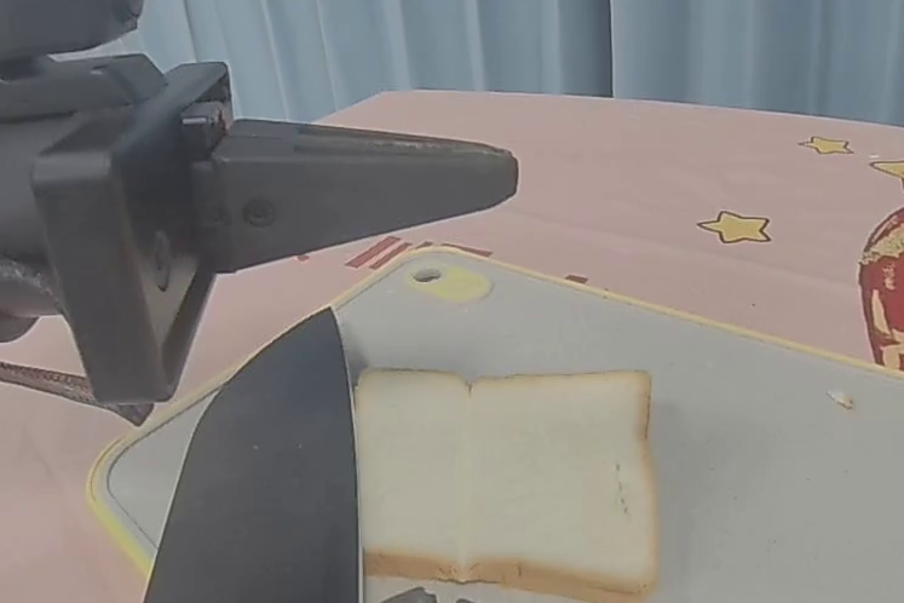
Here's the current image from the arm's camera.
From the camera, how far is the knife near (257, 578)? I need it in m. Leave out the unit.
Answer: 0.151
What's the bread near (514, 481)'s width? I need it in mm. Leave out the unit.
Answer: 83
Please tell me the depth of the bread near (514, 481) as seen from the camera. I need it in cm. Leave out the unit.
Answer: 17.0
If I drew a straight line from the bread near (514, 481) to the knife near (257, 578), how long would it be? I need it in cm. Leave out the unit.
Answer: 7.4
